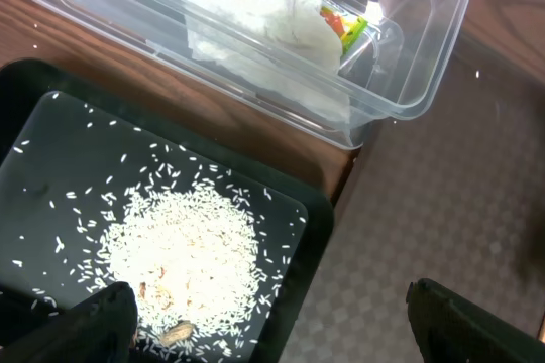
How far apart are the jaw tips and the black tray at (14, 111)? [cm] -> about 26.8 cm
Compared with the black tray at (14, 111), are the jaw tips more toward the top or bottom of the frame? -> bottom
